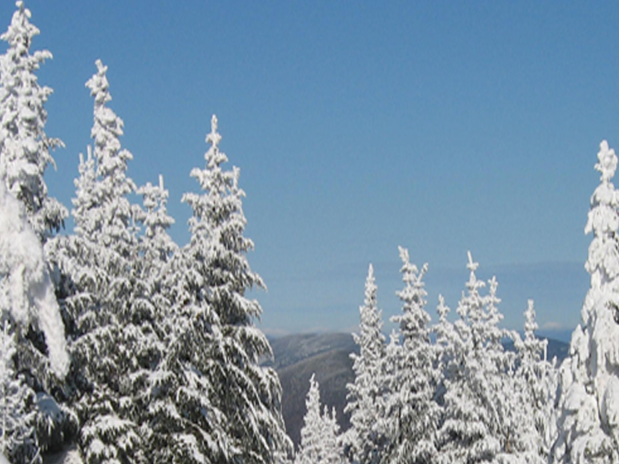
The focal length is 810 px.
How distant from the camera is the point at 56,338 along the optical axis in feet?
15.0

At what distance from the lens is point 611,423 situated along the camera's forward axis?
18.9 metres

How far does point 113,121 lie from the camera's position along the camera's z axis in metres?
24.6

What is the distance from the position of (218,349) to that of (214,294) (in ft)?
4.79

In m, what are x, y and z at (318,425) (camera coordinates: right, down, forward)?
(0.78, 15.47, 65.46)

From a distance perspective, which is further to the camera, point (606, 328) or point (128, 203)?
point (128, 203)

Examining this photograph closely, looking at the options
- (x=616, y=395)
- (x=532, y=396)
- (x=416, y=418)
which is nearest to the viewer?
(x=616, y=395)

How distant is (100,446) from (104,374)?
9.64ft

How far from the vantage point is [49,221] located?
65.4 ft

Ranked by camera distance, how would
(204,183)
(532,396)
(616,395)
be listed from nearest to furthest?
(616,395)
(204,183)
(532,396)

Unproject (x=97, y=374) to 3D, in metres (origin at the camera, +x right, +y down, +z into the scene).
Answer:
(-5.68, 3.83, 22.52)

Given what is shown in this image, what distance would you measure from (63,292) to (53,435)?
355 cm

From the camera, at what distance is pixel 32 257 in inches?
178

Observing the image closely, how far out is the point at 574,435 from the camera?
20035mm

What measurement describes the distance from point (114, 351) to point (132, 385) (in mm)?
1062

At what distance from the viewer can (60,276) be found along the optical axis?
1851 centimetres

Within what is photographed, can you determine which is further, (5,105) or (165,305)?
(165,305)

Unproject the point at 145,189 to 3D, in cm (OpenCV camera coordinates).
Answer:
(-531, -139, 2703)

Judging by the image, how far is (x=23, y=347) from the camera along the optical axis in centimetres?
1717

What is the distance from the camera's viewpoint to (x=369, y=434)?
3390 centimetres

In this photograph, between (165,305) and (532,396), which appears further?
(532,396)

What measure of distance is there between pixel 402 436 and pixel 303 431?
1588 inches

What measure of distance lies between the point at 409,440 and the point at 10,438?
1635cm
